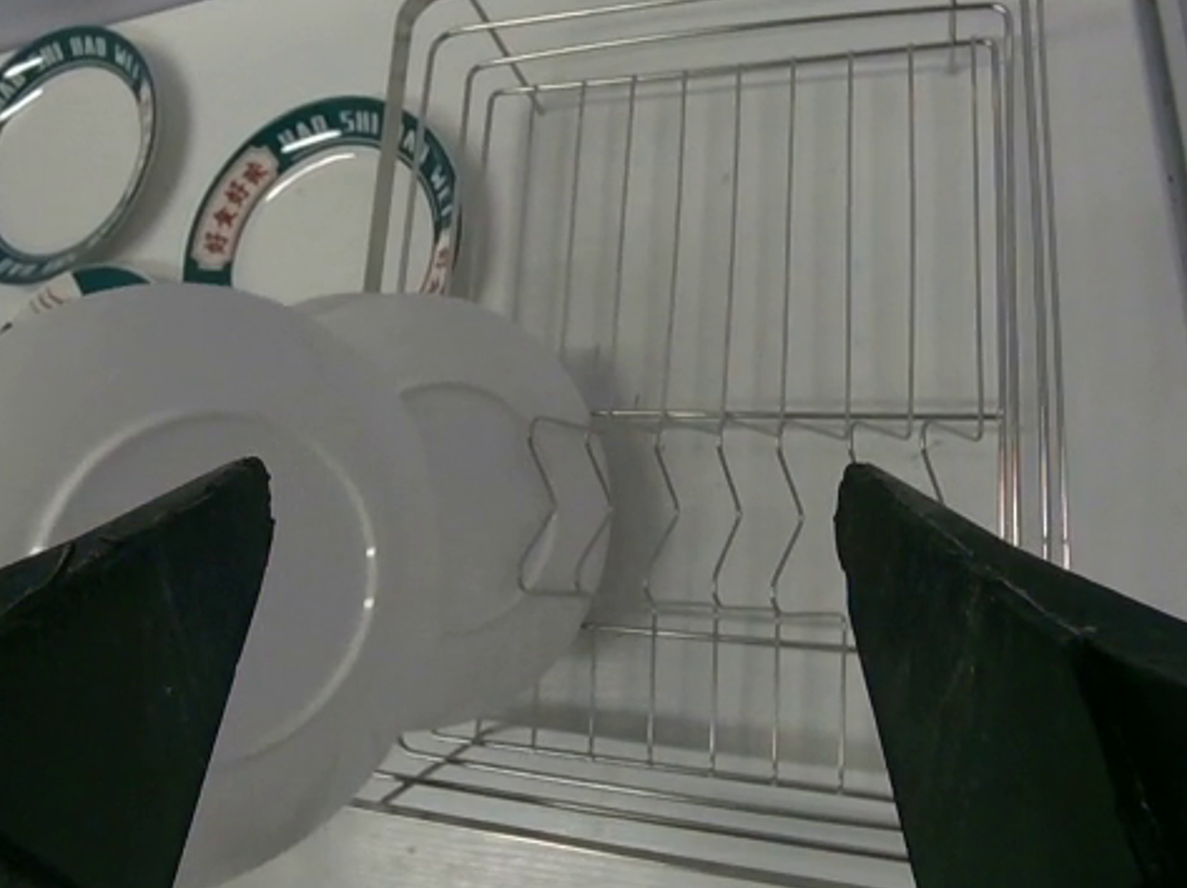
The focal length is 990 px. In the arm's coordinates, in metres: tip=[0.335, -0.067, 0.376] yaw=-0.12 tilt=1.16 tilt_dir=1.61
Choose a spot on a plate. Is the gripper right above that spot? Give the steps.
Plate: at (121, 392)
Going straight down, the gripper lands at: (830, 579)
Error right in the picture: about -0.171 m
Error up in the picture: about 0.044 m
Picture right, in the arm's axes = (cos(yaw), sin(yaw)) = (cos(-0.12), sin(-0.12)) = (0.993, -0.120)
Picture up, in the arm's axes = (-sin(yaw), cos(yaw)) = (0.120, 0.993)
Move = error right * picture right + error up * picture up = -0.171 * (0.993, -0.120) + 0.044 * (0.120, 0.993) = (-0.165, 0.064) m
New position = tip + move = (0.335, -0.067) + (-0.165, 0.064) = (0.170, -0.003) m
Length of the move = sqrt((-0.165)^2 + 0.064^2) = 0.177 m
Lined up (within 0.02 m)? 0.177 >= 0.02, so no
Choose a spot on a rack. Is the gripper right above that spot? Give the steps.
Rack: at (756, 146)
Going straight down, the gripper lands at: (830, 579)
Error right in the picture: about -0.027 m
Error up in the picture: about 0.229 m
Picture right, in the arm's axes = (cos(yaw), sin(yaw)) = (cos(-0.12), sin(-0.12)) = (0.993, -0.120)
Picture up, in the arm's axes = (-sin(yaw), cos(yaw)) = (0.120, 0.993)
Move = error right * picture right + error up * picture up = -0.027 * (0.993, -0.120) + 0.229 * (0.120, 0.993) = (0.001, 0.231) m
New position = tip + move = (0.335, -0.067) + (0.001, 0.231) = (0.336, 0.164) m
Length of the move = sqrt(0.001^2 + 0.231^2) = 0.231 m
Lined up (within 0.02 m)? 0.231 >= 0.02, so no
